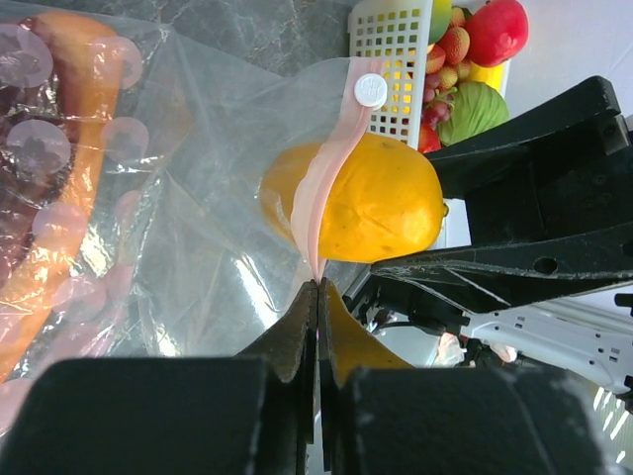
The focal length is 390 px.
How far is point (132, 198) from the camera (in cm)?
27.1
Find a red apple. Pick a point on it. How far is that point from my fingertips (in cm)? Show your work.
Where the fingertips would meet: pixel (317, 287), depth: about 14.9 cm
Red apple: pixel (497, 29), depth: about 47.0 cm
Forward = object depth - fingertip depth = 47.0 - 14.9 = 32.1 cm
Right of the fingertips: about 21.7 cm
Down from the fingertips: about -27.5 cm
Distance = sqrt(forward^2 + right^2 + down^2) = sqrt(32.1^2 + 21.7^2 + (-27.5)^2) = 47.5 cm
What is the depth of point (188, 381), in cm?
3.3
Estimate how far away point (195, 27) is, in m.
0.269
